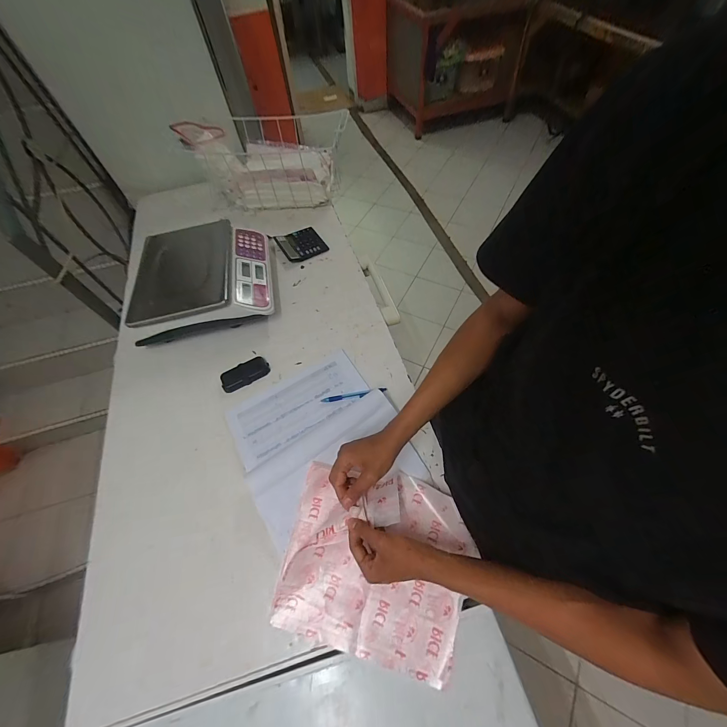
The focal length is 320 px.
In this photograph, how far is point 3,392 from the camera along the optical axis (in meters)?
1.391

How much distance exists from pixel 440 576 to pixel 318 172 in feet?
3.830

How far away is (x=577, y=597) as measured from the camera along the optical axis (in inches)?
13.41

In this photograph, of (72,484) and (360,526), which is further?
(72,484)

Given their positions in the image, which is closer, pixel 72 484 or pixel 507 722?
pixel 507 722

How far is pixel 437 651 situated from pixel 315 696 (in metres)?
0.185

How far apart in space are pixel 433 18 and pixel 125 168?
213.2cm

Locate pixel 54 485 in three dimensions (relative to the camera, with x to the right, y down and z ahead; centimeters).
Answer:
(-136.1, 53.6, 140.6)

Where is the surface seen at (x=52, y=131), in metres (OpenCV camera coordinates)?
(-1.067, -0.796, 1.097)

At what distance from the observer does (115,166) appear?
45.99 inches

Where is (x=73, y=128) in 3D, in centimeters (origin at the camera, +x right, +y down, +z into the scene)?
(-102.9, -83.2, 113.2)

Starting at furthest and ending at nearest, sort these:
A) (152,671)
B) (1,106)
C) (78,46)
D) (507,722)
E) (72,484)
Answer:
(72,484), (1,106), (78,46), (152,671), (507,722)

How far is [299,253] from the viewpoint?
3.107 ft

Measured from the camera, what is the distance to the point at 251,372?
0.735 meters

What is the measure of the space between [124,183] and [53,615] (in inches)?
63.41

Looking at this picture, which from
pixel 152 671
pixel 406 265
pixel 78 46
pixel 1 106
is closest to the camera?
pixel 152 671

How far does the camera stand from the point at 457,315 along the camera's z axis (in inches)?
71.07

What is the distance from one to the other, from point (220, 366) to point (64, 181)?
111.7 centimetres

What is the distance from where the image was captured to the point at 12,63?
0.933 meters

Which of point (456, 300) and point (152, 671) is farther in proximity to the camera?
point (456, 300)

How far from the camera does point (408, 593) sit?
506 millimetres

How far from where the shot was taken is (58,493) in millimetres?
1397

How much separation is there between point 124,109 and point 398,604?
4.732ft
